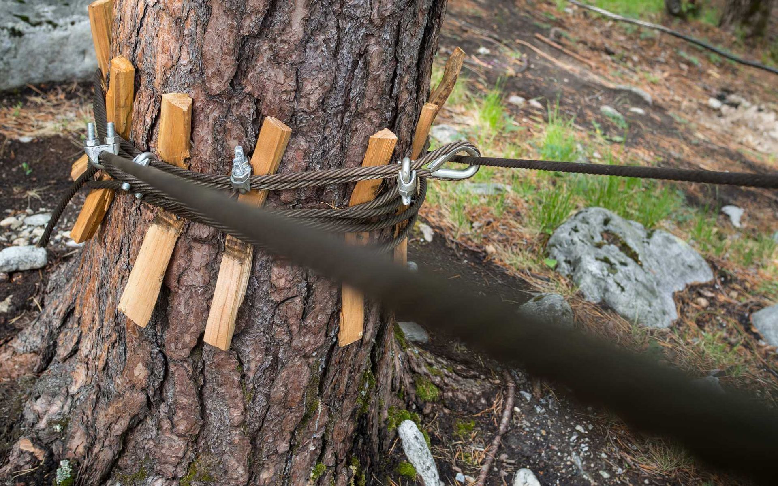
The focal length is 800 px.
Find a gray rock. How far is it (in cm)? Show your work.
Position in the image: (625, 265)
Opposite edges: (552, 235), (708, 281)
Size in the image = sqrt((708 - 552)^2 + (281 - 235)^2) = 163 px
Actual size ≈ 42.9 cm
Distance = focal length * actual size / size in the image = 800 * 42.9 / 163 = 210.6 cm
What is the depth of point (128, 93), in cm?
117.2
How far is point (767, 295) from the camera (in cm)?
237.7
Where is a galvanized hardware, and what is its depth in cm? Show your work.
Position in the image: (454, 171)
Opposite edges: (429, 170), (480, 154)
Size in the image = sqrt((480 - 429)^2 + (170 - 154)^2) = 53 px
Actual size ≈ 7.6 cm
Distance = focal length * actual size / size in the image = 800 * 7.6 / 53 = 114.7 cm
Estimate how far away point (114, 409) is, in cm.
131.8
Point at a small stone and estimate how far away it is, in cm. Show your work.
Position in the image: (548, 310)
Opposite edges: (522, 304), (572, 316)
Size in the image = sqrt((572 - 522)^2 + (316 - 304)^2) = 51 px
Actual size ≈ 11.8 cm
Distance = focal length * actual size / size in the image = 800 * 11.8 / 51 = 185.1 cm
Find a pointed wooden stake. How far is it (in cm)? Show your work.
Position in the image: (163, 221)
Opposite edges: (139, 323), (184, 95)
Size in the image = sqrt((184 - 139)^2 + (323 - 95)^2) = 232 px
Actual size ≈ 34.2 cm
Distance = focal length * actual size / size in the image = 800 * 34.2 / 232 = 117.9 cm
